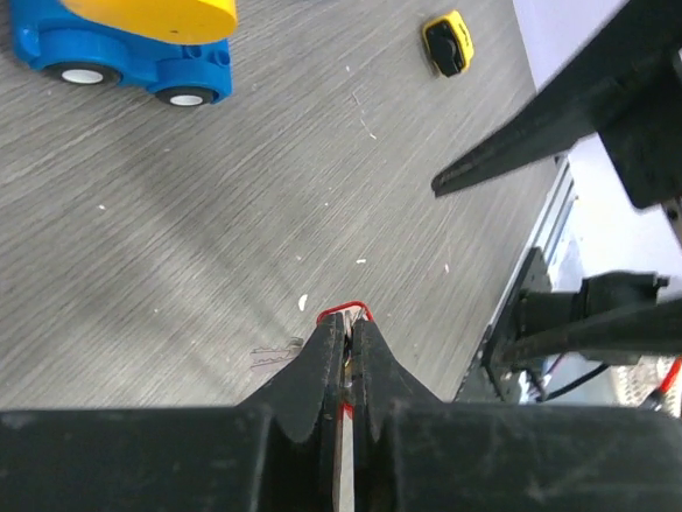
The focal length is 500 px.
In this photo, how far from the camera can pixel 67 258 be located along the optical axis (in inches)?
8.34

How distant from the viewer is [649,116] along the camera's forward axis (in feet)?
0.578

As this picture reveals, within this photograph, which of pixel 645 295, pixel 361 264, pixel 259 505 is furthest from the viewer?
pixel 645 295

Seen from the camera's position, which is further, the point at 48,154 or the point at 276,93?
the point at 276,93

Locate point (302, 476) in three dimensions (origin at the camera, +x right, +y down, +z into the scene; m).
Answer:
(-0.004, 0.021, 0.049)

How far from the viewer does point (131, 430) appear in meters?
0.034

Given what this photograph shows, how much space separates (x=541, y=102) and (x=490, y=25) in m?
0.456

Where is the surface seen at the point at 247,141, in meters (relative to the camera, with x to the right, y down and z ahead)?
(-0.053, -0.065, 0.289)

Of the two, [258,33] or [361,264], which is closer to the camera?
[258,33]

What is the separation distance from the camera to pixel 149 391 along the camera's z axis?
236mm

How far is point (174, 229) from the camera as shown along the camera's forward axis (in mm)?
250

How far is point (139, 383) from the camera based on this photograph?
232 millimetres

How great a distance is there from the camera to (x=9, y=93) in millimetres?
199

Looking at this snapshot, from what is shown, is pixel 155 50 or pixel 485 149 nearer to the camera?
pixel 485 149

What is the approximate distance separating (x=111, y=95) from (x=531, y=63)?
597 millimetres

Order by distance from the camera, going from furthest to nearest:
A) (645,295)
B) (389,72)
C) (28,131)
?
(645,295) > (389,72) > (28,131)

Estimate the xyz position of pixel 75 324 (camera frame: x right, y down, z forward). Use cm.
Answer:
(-11.1, 2.9, 21.3)

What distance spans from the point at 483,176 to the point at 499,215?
38.1 cm

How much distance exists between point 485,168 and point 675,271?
748 millimetres

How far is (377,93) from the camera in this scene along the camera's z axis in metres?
0.388

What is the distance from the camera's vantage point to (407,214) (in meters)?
0.411

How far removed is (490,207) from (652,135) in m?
0.361

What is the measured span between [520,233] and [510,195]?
52mm
